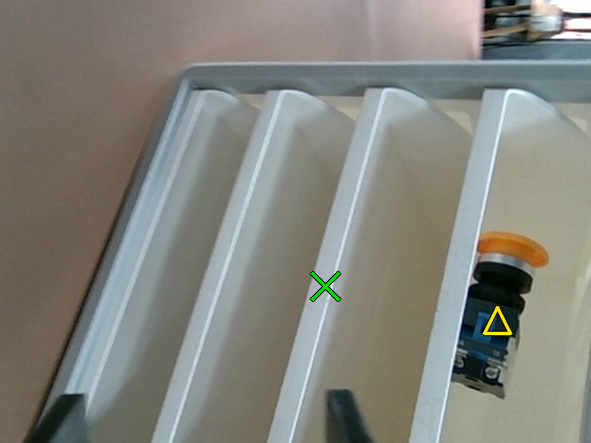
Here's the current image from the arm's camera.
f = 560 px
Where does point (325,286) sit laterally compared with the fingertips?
My estimate is 5.3 cm to the right.
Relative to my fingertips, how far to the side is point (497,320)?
My estimate is 13.4 cm to the right.
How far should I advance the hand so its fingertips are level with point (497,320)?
I'd say 10.6 cm.
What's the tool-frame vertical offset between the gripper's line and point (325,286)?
Just 0.9 cm up.
